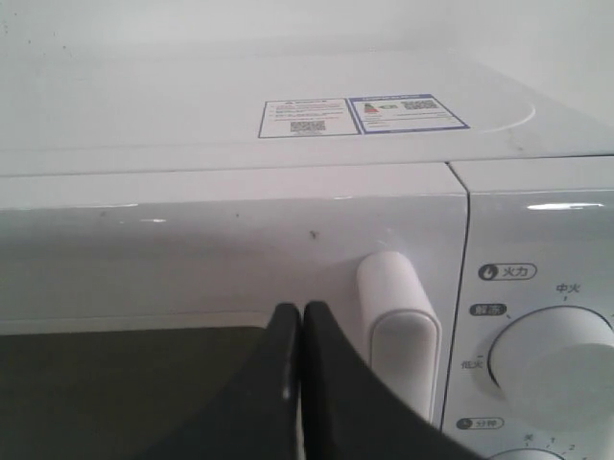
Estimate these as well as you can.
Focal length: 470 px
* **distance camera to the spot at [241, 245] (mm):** 154
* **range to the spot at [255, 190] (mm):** 158
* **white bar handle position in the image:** [398, 326]
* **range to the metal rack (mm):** Not in frame
